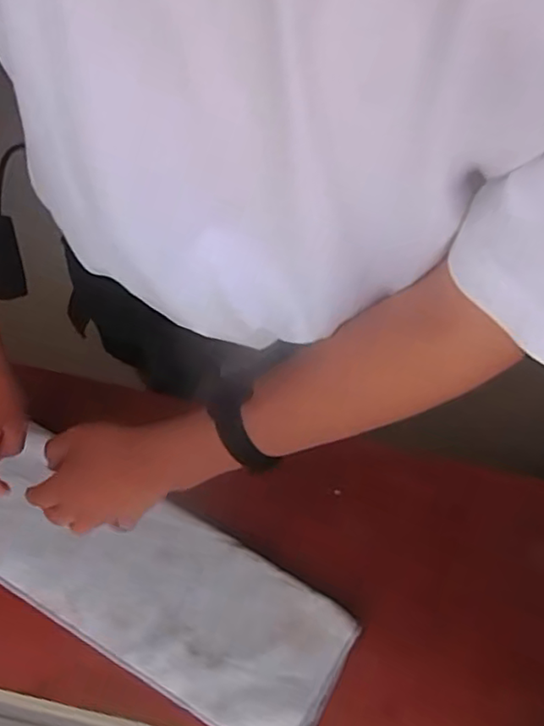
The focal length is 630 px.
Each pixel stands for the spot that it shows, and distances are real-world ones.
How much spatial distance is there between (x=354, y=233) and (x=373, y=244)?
17 mm

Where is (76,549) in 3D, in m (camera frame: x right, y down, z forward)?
(-0.197, 0.188, 0.610)

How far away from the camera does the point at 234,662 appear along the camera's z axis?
58.8 centimetres

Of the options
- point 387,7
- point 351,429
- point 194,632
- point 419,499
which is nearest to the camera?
point 387,7

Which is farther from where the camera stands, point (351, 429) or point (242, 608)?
point (242, 608)

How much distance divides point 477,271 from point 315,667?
0.437 metres

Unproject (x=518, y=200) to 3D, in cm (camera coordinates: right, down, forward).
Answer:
(9.8, -6.5, 27.1)

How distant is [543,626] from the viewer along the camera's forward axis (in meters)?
0.656

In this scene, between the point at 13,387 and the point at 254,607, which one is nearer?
the point at 13,387

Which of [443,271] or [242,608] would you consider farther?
[242,608]

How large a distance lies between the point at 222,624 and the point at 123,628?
0.095 metres

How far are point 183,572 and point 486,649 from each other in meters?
0.303

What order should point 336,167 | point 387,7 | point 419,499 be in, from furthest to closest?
1. point 419,499
2. point 336,167
3. point 387,7

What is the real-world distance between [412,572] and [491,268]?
431 mm

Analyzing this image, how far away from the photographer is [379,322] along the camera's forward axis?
36.6 cm

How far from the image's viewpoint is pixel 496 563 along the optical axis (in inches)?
25.97

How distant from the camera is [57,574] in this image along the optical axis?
59.8 cm

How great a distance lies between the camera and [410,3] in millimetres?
185

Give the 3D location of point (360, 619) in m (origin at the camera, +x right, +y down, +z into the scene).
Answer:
(0.085, 0.254, 0.625)

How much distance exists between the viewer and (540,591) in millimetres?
677

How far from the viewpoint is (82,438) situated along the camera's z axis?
488 millimetres

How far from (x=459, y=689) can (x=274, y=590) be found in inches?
7.63

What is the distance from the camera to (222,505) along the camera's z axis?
2.191ft
